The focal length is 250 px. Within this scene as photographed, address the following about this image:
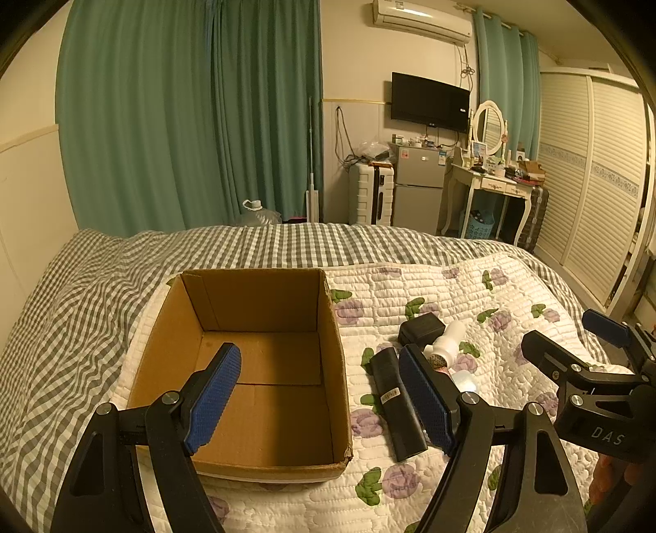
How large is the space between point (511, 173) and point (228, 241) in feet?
7.500

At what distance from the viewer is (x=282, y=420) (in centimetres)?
26.1

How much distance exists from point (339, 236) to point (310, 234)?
0.207 ft

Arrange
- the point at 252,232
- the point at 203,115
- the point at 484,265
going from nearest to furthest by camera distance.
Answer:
the point at 484,265, the point at 252,232, the point at 203,115

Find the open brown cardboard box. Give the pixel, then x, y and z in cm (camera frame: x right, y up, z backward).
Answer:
(250, 361), at (-9.0, -10.9, -32.0)

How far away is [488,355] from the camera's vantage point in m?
0.320

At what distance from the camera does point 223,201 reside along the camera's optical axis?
2105 mm

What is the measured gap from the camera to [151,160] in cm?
102.4

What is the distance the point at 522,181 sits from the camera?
4.834ft

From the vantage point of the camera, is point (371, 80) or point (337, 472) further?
point (371, 80)

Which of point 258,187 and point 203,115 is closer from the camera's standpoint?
point 203,115

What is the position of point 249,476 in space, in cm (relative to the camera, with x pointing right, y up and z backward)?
(-5.3, -15.0, -14.5)

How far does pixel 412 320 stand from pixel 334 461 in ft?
0.769

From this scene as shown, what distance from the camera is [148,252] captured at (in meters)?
0.505

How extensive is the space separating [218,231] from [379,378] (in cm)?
48.4

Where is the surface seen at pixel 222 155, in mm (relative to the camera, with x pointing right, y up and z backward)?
(-825, 1088, -1892)

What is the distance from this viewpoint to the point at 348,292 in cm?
40.0

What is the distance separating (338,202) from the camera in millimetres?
2169
